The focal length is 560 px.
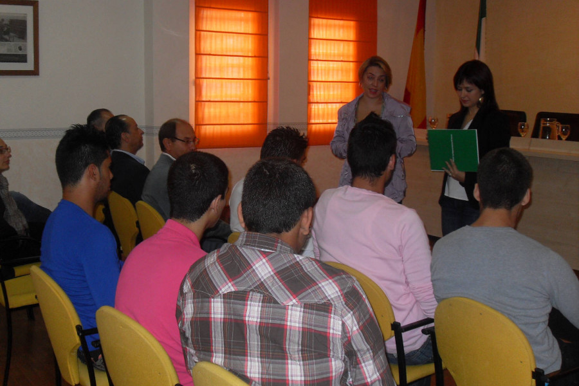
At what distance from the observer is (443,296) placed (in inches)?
73.5

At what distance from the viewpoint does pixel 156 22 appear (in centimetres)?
555

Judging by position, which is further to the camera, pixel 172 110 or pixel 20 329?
pixel 172 110

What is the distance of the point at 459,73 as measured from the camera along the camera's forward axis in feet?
10.9

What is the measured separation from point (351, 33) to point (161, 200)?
4.29m

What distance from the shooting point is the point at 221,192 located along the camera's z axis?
6.29 feet

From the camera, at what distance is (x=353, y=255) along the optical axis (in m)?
2.01

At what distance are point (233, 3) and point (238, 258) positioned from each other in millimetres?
5197

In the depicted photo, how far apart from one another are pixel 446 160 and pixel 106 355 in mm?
2350

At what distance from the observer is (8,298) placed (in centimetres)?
265

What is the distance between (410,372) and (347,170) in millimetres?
1811

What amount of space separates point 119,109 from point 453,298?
4711 mm

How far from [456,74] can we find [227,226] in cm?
166

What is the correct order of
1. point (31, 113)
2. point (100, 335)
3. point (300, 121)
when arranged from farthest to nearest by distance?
point (300, 121), point (31, 113), point (100, 335)

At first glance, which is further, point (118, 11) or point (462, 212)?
point (118, 11)

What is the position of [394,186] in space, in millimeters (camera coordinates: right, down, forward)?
(694, -41, 3701)

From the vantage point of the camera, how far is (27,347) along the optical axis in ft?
10.4

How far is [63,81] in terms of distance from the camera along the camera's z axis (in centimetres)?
531

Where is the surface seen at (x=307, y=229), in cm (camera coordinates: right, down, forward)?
(4, 9, 136)

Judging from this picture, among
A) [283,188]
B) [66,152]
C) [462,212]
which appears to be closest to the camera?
[283,188]

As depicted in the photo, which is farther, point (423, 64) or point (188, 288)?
point (423, 64)

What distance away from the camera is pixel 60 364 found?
79.7 inches

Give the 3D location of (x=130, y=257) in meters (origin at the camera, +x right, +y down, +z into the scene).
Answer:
(-0.48, 0.20, 1.70)
